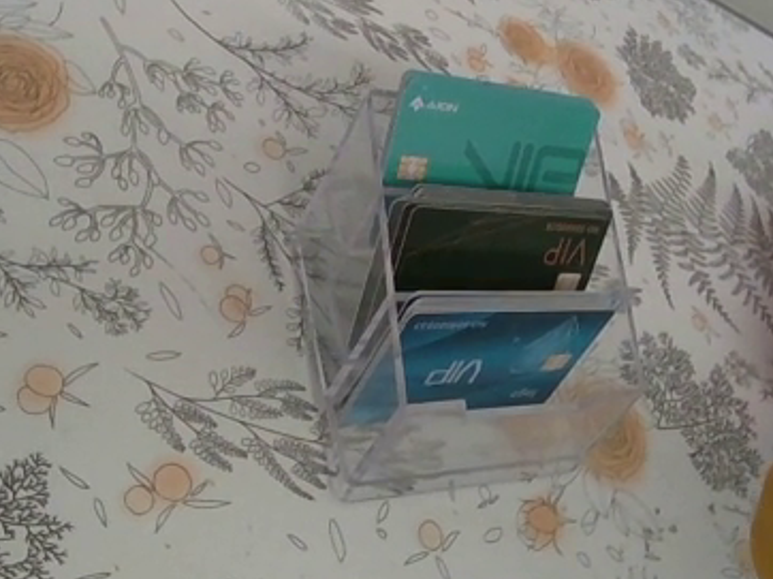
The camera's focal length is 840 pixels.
<question>As seen in the picture, which way should the gripper move horizontally to close the gap between itself and the teal credit card? Return JSON.</question>
<answer>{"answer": "right"}</answer>
<question>so is the card holder seen at (364, 404) more than 5 in from the fingertips in a straight line or what? Return JSON.</question>
<answer>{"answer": true}</answer>
<question>To get the teal credit card onto the card holder seen at (364, 404), is the required image direction down or up? Return JSON.</question>
<answer>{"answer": "down"}</answer>
<question>gripper goes 4 in forward, fingertips short of the teal credit card? Return JSON.</question>
<answer>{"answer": true}</answer>
